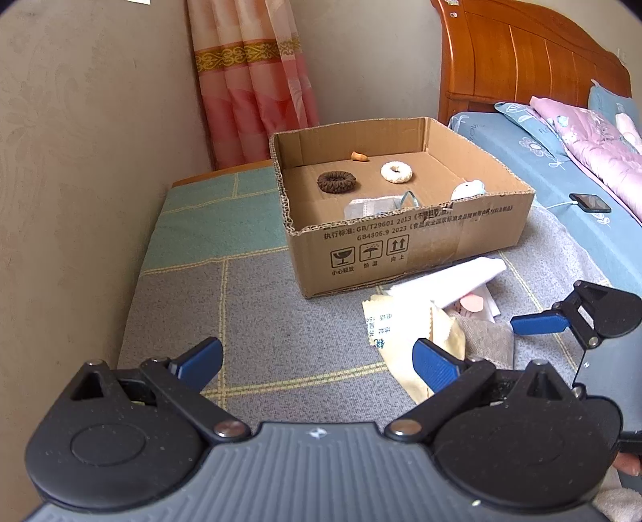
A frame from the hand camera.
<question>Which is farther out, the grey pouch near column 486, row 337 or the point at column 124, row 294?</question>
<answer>The point at column 124, row 294</answer>
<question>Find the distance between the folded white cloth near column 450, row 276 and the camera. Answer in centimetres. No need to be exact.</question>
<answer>23 centimetres</answer>
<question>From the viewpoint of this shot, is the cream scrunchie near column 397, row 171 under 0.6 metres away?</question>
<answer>Yes</answer>
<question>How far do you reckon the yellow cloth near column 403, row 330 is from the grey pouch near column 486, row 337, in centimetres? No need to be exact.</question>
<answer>7 centimetres</answer>
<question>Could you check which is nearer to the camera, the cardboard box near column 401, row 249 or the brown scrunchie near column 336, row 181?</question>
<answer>The cardboard box</answer>
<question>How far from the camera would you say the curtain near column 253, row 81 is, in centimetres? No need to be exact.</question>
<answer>68 centimetres</answer>
